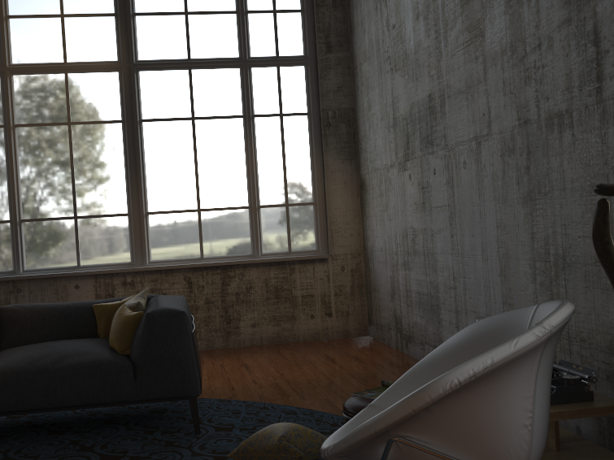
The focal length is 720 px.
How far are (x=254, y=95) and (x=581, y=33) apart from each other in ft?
15.5

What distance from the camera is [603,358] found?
3952 mm

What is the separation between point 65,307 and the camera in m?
5.39

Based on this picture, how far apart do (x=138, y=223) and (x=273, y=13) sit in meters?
2.85

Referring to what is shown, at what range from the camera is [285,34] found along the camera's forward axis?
27.2 ft

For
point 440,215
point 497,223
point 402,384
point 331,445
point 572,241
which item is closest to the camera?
point 331,445

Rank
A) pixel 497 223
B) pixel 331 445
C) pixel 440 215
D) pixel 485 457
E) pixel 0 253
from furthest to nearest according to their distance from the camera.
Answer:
pixel 0 253
pixel 440 215
pixel 497 223
pixel 331 445
pixel 485 457

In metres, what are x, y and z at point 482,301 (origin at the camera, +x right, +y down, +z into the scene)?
(1.28, 0.52, 5.36)

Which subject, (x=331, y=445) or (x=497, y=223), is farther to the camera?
(x=497, y=223)

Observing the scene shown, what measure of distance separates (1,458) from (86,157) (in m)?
4.20

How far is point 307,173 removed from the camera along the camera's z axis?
833cm

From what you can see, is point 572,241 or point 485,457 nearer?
point 485,457

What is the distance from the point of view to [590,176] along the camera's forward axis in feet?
13.0

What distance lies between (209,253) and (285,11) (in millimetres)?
2897

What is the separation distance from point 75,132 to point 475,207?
15.1 ft

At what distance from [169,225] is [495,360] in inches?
255

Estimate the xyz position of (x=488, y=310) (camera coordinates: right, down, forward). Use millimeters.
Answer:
(1305, 578, 5280)

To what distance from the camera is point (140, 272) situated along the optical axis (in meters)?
7.87

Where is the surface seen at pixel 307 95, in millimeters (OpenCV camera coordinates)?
(6, -1549, 8326)

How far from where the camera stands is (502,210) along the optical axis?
16.3 ft

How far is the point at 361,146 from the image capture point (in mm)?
8197

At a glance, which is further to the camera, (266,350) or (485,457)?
(266,350)

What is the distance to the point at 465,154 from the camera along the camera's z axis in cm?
550
